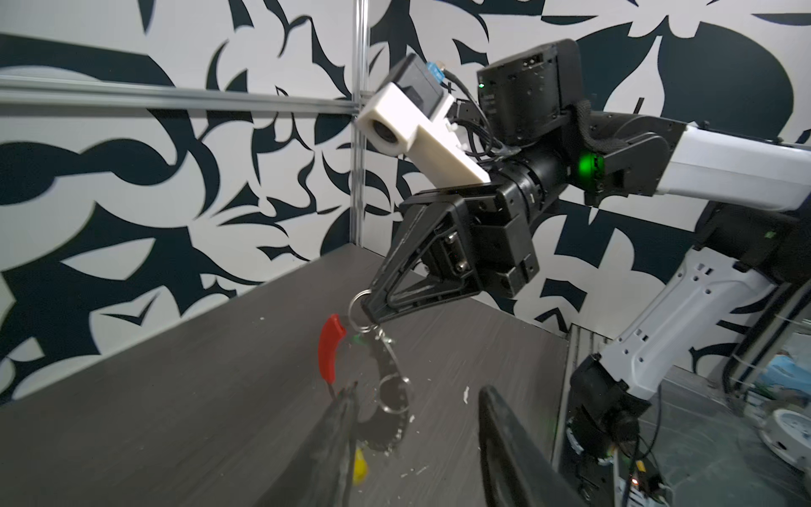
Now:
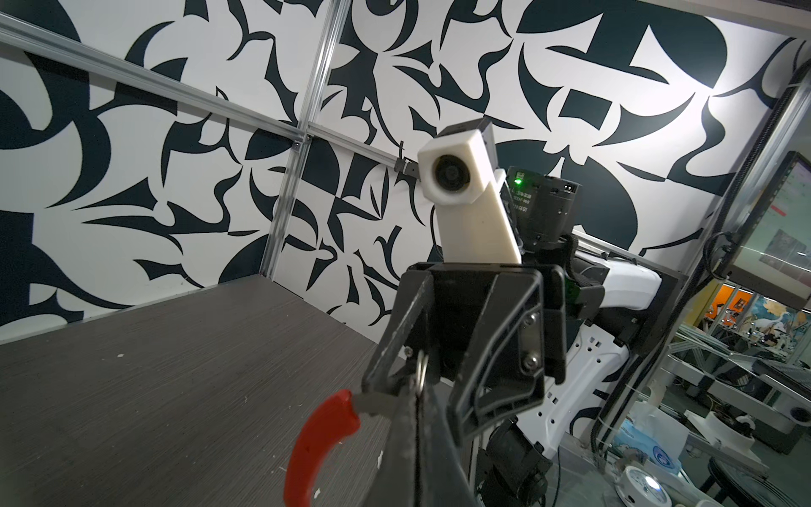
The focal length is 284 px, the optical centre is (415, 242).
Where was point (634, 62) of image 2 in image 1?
out of view
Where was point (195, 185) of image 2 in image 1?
[282, 178]
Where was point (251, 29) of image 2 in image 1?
[289, 19]
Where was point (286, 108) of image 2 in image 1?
[338, 85]
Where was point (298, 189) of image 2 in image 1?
[365, 159]
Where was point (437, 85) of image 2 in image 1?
[480, 2]
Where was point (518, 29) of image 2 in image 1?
out of view
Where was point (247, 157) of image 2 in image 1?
[316, 142]
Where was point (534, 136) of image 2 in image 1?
[614, 20]
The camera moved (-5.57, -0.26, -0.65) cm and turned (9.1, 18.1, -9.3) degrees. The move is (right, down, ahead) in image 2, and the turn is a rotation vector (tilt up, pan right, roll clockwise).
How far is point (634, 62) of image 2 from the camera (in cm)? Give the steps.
Match in image 1: out of view, so can't triangulate
Depth ≈ 61.9 cm
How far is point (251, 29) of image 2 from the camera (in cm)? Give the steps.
Match in image 1: (289, 19)
Lens distortion: small, but non-square pixels can throw off triangulation
Depth ≈ 60.2 cm
